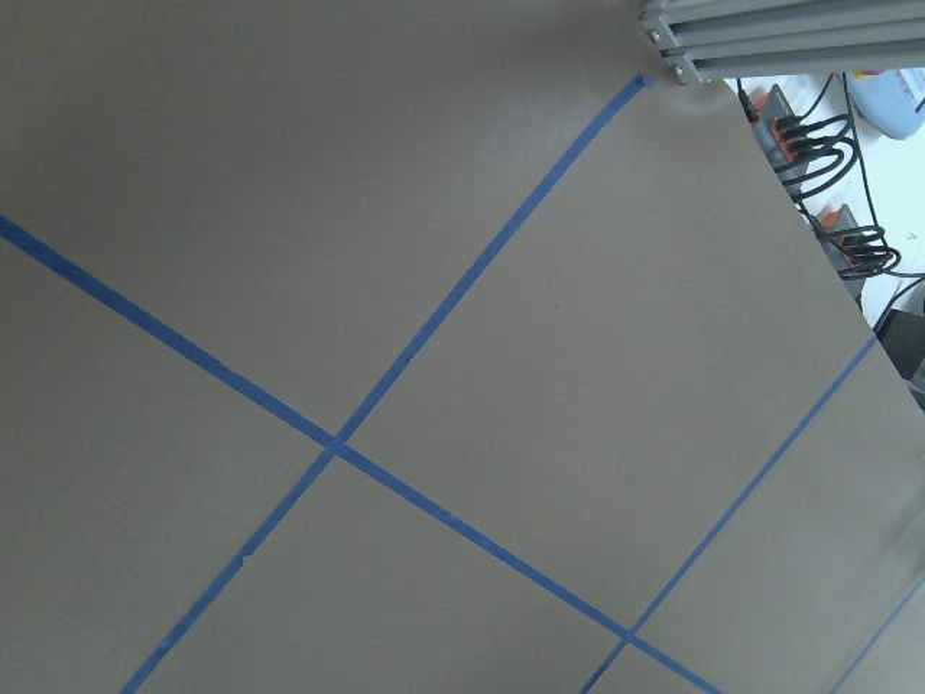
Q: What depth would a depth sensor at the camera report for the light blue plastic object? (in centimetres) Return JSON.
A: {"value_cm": 69.9}
